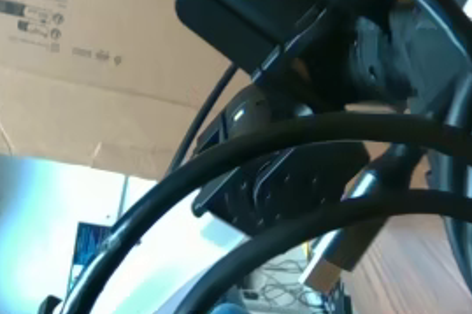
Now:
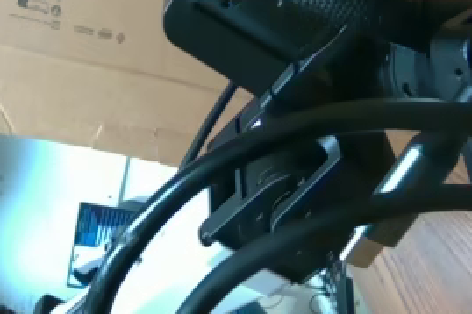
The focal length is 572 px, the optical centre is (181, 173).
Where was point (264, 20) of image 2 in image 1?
moved
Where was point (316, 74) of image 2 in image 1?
moved
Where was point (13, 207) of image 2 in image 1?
[11, 228]
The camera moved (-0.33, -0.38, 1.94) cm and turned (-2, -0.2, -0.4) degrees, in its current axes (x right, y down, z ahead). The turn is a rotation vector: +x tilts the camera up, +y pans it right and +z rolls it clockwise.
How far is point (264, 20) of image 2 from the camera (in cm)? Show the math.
In image 1: it moved, so can't triangulate
Estimated depth ≈ 19.6 cm
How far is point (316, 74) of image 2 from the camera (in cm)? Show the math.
In image 1: it moved, so can't triangulate
Estimated depth ≈ 20.9 cm
